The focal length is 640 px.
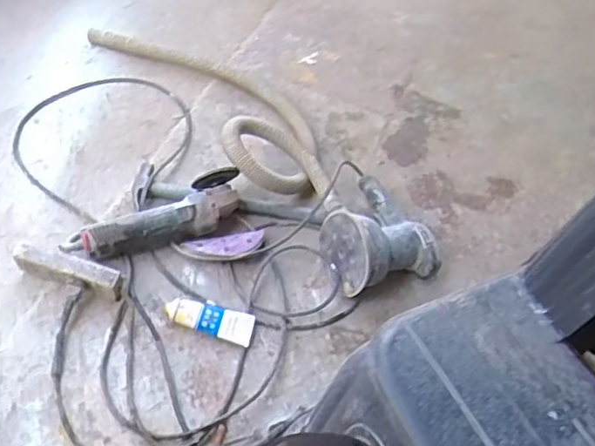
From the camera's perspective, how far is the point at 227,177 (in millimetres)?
1123

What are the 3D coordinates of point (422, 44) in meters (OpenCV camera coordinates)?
(0.308, -0.439, 1.595)

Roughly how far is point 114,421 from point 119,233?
0.964 ft

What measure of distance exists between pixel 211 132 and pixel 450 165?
0.492 m

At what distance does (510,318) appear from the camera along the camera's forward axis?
2.290 feet

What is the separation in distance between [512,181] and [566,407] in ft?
2.467

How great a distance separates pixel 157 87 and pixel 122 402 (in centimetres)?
72.3

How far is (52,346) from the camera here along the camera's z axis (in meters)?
0.922

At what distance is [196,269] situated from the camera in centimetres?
106.0

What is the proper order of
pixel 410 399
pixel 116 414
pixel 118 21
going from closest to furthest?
1. pixel 410 399
2. pixel 116 414
3. pixel 118 21

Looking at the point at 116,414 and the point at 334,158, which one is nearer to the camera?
the point at 116,414

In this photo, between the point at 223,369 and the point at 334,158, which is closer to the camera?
the point at 223,369

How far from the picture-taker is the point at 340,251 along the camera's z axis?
105.3 cm

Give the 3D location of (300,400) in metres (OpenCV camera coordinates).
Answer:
(0.005, 0.259, 0.936)

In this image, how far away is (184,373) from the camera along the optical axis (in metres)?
0.939

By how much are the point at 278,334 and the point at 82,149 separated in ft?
1.785

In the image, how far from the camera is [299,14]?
5.429ft

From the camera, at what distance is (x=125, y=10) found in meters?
1.566

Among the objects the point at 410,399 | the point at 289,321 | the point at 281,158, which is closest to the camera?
the point at 410,399

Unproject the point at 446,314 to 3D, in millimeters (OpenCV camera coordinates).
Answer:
(156, 97, 681)

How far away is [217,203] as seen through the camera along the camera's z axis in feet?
3.547

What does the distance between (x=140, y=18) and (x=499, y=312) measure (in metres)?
1.194
